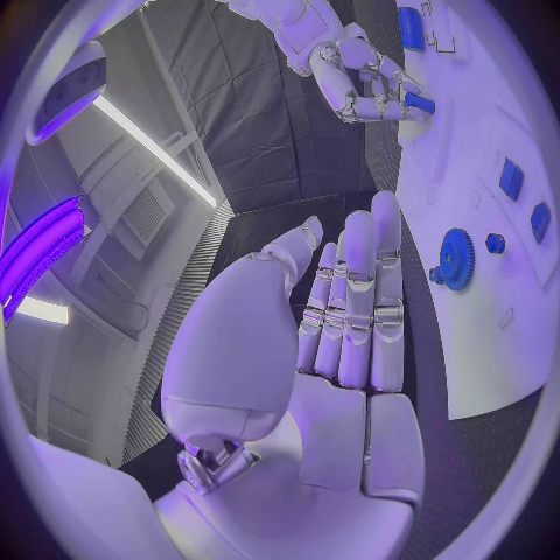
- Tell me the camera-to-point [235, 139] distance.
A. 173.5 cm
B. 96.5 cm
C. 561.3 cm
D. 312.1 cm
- B.
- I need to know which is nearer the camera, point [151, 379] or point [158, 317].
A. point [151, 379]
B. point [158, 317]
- A.
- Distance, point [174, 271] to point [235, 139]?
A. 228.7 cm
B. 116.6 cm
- B.
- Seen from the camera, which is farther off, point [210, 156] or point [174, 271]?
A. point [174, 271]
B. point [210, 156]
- A.
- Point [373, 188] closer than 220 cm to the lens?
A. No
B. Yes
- B.
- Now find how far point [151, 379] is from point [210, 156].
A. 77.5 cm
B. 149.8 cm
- B.
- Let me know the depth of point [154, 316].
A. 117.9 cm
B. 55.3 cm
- A.
